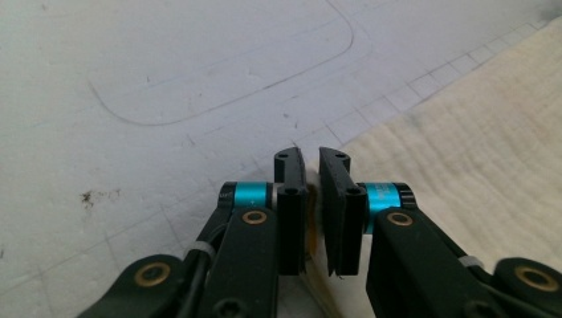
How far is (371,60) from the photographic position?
0.164 meters

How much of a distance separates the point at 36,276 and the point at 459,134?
18.4cm

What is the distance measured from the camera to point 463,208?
4.94 inches

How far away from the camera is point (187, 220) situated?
0.104 meters

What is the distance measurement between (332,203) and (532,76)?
187 millimetres

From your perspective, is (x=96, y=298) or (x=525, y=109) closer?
(x=96, y=298)

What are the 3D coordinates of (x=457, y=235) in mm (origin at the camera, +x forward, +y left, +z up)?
(119, -73, -32)

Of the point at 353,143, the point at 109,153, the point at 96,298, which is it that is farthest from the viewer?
the point at 353,143

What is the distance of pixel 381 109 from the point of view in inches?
5.76

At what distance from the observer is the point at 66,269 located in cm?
9.1

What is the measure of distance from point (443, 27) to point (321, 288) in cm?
18.8

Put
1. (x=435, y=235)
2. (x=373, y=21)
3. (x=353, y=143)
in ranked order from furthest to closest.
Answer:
(x=373, y=21) → (x=353, y=143) → (x=435, y=235)

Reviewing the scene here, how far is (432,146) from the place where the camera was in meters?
0.140

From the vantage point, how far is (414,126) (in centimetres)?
14.4

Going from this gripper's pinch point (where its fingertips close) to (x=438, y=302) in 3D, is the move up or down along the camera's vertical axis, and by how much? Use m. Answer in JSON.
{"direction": "down", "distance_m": 0.016}

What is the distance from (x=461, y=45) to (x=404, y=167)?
4.44 inches

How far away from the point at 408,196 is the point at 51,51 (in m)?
0.163

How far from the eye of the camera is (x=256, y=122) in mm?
130

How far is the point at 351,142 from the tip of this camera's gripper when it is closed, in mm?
34

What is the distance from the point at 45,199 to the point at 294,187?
0.090 meters

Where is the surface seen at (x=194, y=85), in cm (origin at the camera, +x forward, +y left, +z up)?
(13.5, 4.1, 3.5)

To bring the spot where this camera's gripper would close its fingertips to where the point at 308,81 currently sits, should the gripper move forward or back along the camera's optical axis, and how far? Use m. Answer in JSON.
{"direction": "forward", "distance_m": 0.034}

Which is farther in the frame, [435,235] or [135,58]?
[135,58]

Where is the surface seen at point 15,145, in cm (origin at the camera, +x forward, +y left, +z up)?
(10.8, 10.1, 0.5)

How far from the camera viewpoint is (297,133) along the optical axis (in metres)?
0.131

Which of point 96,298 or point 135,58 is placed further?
point 135,58

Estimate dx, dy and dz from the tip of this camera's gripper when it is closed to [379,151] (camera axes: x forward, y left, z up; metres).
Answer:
(0.020, -0.036, 0.011)
